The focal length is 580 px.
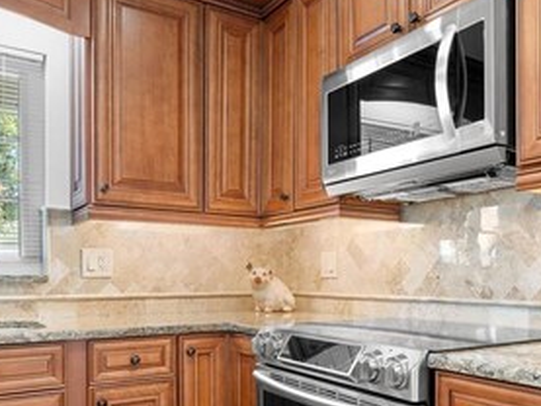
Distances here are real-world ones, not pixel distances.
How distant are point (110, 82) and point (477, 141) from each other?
156 centimetres

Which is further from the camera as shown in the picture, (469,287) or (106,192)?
(106,192)

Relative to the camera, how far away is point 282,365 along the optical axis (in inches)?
72.7

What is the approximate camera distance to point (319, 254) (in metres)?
2.82

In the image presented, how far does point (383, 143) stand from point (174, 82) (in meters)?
1.12

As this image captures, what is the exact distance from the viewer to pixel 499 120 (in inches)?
61.7

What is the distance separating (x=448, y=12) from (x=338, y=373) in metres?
1.10

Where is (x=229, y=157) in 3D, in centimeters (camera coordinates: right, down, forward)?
(-18, -20, 276)

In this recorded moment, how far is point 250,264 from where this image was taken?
2.93 m

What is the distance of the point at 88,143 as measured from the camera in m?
2.46

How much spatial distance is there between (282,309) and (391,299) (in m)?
0.57

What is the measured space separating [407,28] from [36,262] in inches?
71.4

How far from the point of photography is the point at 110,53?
8.29 ft

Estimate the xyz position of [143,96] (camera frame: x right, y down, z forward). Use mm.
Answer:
(-530, -439, 2583)

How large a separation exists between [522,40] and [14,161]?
6.92 ft

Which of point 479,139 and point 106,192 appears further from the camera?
point 106,192

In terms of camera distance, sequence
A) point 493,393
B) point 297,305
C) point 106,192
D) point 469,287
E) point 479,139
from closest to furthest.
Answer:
point 493,393 < point 479,139 < point 469,287 < point 106,192 < point 297,305

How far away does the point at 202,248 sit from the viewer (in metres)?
2.95

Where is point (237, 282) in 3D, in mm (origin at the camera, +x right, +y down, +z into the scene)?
(-166, 422, 3032)

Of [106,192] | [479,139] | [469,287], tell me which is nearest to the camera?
[479,139]

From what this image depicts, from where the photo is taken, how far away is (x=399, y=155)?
6.06 ft

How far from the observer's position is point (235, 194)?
276 centimetres

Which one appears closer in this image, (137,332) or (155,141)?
(137,332)
